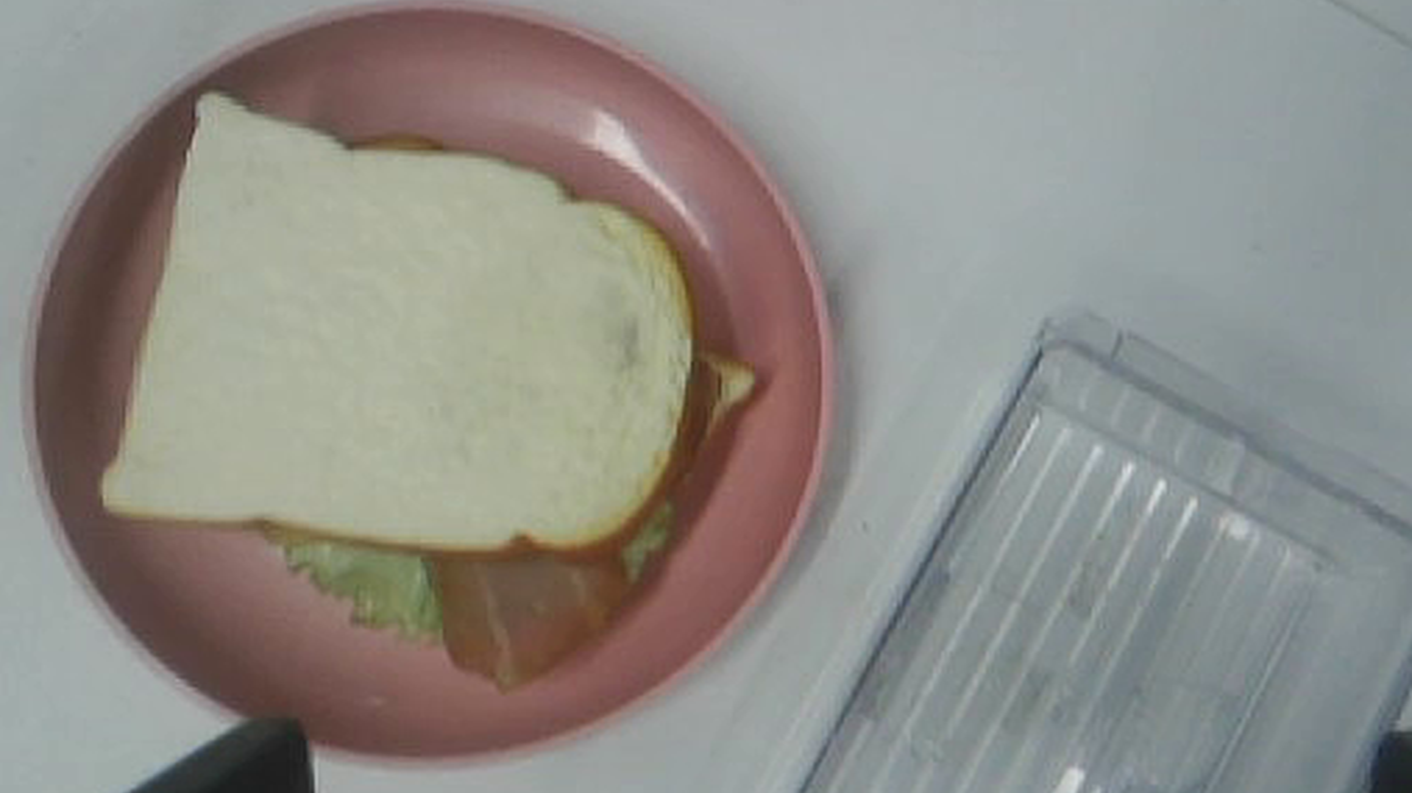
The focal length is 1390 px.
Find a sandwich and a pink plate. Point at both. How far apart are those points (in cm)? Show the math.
Sandwich: at (399, 365), depth ≈ 33.8 cm
Pink plate: at (744, 237), depth ≈ 39.3 cm
Offset across the image ≈ 8.9 cm
Depth offset = 39.3 - 33.8 = 5.5 cm
Distance = √(offset across the image² + depth offset²) = √(8.9² + 5.5²) = 10.5 cm
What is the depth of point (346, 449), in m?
0.335
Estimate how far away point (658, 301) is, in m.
0.351
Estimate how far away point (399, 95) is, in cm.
38.7
